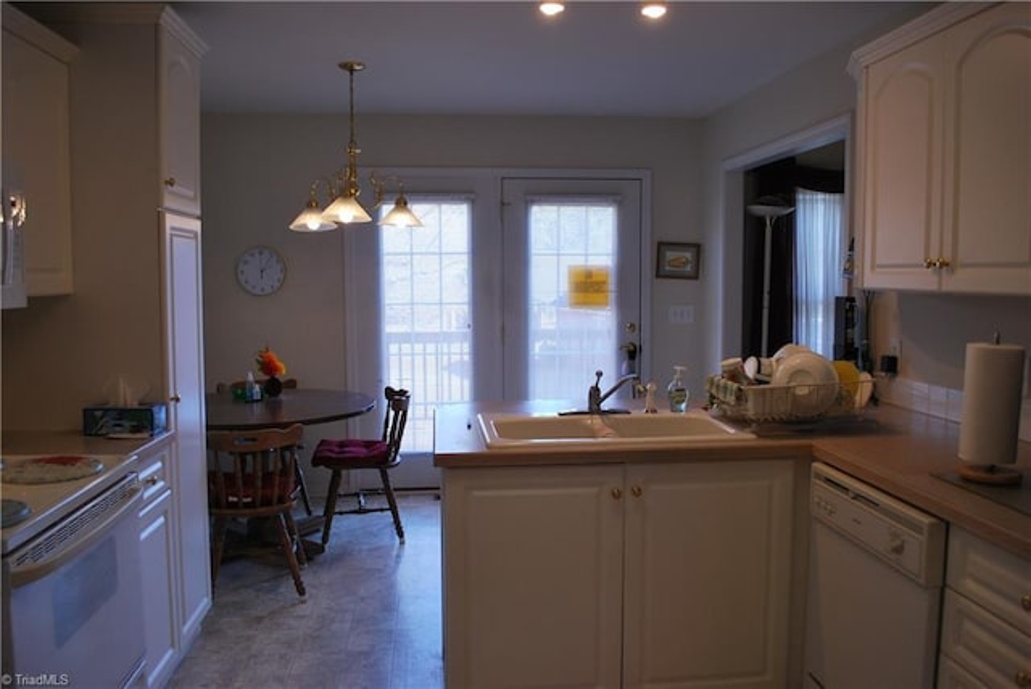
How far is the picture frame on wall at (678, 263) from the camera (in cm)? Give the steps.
Edges: (655, 260), (700, 260)
True span ≈ 28.6 cm
Span in the image = 700 - 655 = 45 px
Focal length ≈ 770 px
Depth = focal length · true span / span in the image = 770 · 28.6 / 45 = 489.4 cm
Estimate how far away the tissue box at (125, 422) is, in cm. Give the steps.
Edges: (81, 420), (168, 420)
True span ≈ 27.7 cm
Span in the image = 168 - 81 = 87 px
Depth = focal length · true span / span in the image = 770 · 27.7 / 87 = 245.2 cm
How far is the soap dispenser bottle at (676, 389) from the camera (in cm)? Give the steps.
Edges: (675, 365), (679, 412)
True span ≈ 17.1 cm
Span in the image = √((679 - 675)² + (412 - 365)²) = 47 px
Depth = focal length · true span / span in the image = 770 · 17.1 / 47 = 280.1 cm
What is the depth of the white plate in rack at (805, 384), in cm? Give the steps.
Edges: (805, 349), (805, 418)
True span ≈ 21.9 cm
Span in the image = 418 - 349 = 69 px
Depth = focal length · true span / span in the image = 770 · 21.9 / 69 = 244.4 cm
